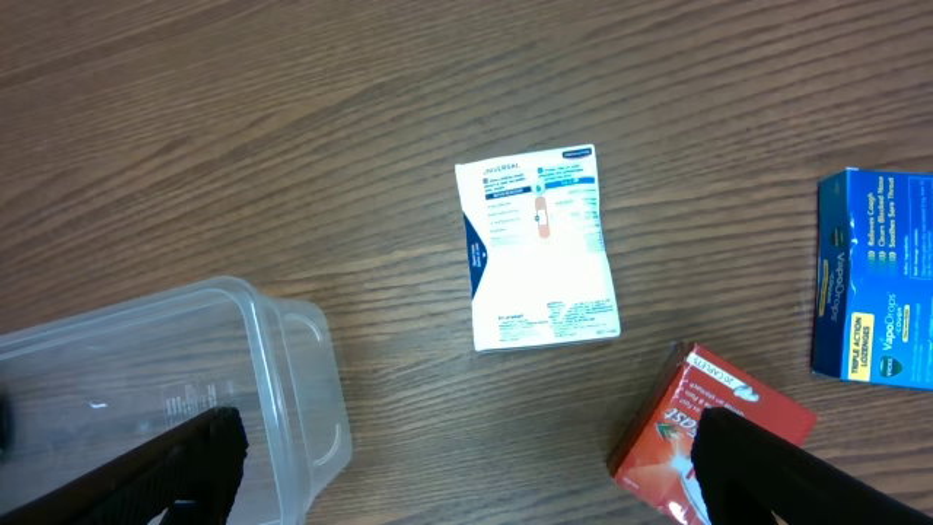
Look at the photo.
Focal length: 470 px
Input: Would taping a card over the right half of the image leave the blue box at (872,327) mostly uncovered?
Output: no
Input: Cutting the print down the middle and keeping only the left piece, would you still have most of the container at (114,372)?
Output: yes
